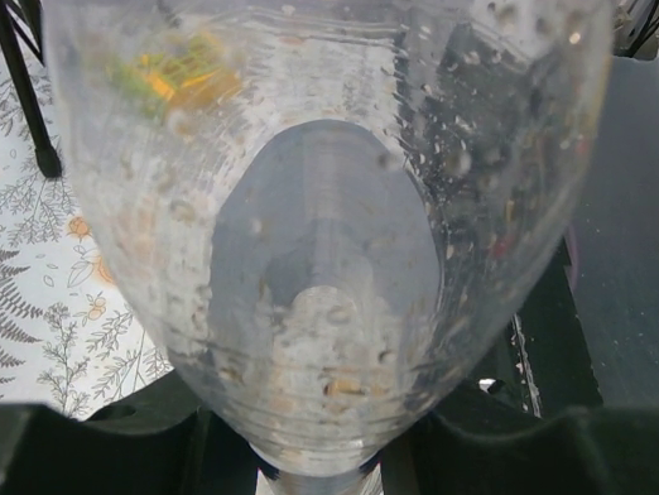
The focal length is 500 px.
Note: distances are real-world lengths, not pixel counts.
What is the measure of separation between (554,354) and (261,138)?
38.6 cm

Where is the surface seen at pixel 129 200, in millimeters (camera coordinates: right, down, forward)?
(-28, -7, 69)

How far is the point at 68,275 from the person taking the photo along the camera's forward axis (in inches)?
15.13

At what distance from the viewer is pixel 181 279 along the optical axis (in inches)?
2.69

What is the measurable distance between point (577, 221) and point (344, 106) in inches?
18.60

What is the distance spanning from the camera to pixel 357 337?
0.067m

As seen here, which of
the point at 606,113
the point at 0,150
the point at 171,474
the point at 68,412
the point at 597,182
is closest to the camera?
the point at 171,474

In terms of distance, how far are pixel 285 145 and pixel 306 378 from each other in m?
0.032

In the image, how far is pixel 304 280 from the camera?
6.6 centimetres

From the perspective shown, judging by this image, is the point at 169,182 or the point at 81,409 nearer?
the point at 169,182

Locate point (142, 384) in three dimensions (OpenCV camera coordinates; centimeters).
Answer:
(-13.1, 9.6, 34.2)

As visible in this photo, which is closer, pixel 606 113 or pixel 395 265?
pixel 395 265

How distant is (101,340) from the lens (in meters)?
0.357

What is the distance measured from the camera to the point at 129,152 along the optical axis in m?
0.068

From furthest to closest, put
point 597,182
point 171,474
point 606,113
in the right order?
point 606,113 → point 597,182 → point 171,474

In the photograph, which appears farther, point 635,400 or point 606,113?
point 606,113

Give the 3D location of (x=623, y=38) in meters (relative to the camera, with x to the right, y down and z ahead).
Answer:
(0.386, -0.275, 0.655)

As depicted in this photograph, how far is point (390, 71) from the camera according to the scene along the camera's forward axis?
2.58 inches

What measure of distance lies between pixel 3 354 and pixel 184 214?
0.358m

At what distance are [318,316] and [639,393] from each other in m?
0.405

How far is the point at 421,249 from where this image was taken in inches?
2.65

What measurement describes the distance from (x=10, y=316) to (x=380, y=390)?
15.00 inches

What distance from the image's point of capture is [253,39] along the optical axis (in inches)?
2.56
